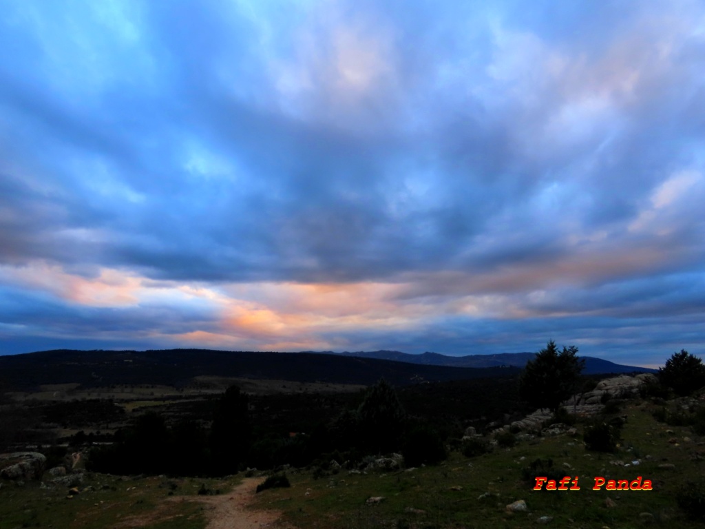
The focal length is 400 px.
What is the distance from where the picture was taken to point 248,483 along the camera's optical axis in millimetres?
24438

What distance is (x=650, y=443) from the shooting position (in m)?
16.6

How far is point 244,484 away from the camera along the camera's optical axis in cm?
2425

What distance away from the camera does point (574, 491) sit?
11.8 meters

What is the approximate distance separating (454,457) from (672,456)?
29.7 feet

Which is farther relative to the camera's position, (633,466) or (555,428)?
(555,428)

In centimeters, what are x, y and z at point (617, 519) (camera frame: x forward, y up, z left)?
(952, -606, -632)

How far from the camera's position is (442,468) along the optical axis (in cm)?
1739

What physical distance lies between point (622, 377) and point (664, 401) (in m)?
25.8

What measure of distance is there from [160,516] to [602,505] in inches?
600

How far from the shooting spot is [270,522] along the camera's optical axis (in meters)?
13.2

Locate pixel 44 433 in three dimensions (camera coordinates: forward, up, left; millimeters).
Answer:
(55781, -23584, 42990)

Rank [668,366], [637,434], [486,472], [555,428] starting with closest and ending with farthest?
[486,472] < [637,434] < [555,428] < [668,366]

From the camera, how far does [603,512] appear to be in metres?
9.87

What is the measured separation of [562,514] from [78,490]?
2548cm

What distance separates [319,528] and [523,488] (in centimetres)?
645

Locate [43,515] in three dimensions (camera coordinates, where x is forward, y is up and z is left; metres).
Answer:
(16.80, -10.54, 13.00)

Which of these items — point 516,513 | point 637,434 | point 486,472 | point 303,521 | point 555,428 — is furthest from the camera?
point 555,428

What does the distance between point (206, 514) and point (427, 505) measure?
29.5 ft

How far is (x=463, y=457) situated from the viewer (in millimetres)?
19438

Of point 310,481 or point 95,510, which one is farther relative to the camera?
point 310,481

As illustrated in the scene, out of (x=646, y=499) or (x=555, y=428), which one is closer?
(x=646, y=499)

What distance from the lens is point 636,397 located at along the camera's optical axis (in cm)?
3222
